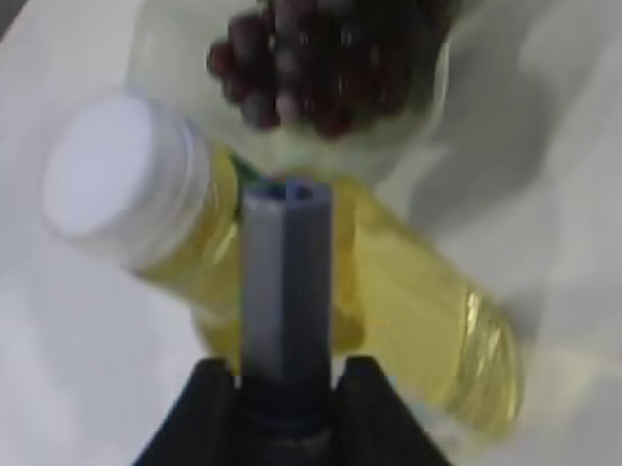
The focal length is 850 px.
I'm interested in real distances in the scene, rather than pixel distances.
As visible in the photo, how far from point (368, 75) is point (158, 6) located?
6.34 inches

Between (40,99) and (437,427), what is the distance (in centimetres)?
42.2

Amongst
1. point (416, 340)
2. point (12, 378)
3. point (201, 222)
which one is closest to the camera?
point (201, 222)

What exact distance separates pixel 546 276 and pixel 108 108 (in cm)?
20.9

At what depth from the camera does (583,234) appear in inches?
13.57

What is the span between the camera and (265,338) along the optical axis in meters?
0.106

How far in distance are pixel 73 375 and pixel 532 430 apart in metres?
0.266

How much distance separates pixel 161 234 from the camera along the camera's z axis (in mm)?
200

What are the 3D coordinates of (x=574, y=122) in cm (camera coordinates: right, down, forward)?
(11.2, -4.7, 36.5)

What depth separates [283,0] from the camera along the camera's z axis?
37.4cm

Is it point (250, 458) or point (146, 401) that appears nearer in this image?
point (250, 458)

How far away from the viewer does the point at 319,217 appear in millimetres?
105

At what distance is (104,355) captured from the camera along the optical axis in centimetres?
47.2

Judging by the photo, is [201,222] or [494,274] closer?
[201,222]

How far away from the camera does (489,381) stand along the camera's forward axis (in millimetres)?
315

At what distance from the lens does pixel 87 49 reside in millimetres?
596

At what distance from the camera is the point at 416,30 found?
38.7 centimetres

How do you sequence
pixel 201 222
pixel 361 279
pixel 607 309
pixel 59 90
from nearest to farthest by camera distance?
pixel 201 222 → pixel 361 279 → pixel 607 309 → pixel 59 90

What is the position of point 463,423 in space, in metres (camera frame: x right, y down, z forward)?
(0.054, 0.068, 0.307)

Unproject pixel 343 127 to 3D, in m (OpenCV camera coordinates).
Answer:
(0.016, -0.050, 0.403)

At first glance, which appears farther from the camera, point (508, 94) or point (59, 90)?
point (59, 90)

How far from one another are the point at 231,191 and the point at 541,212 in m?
0.187

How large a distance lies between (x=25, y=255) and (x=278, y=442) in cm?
47.7
